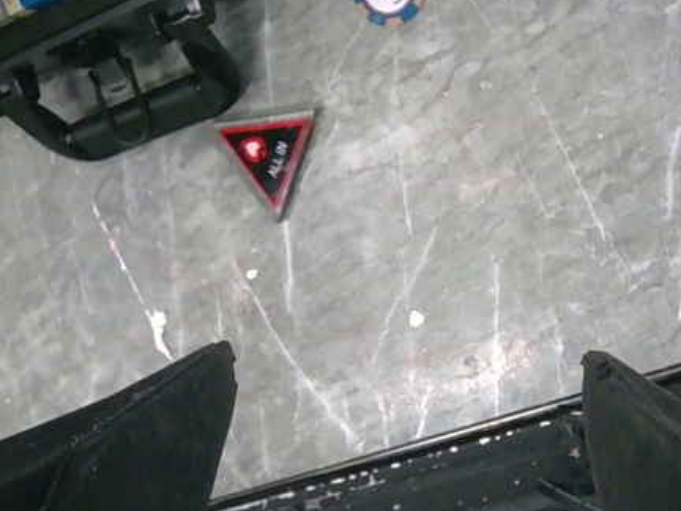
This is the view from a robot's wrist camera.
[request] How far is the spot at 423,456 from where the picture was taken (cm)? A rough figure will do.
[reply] 42
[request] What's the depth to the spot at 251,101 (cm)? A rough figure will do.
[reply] 41
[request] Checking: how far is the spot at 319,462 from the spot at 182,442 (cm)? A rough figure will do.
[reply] 34
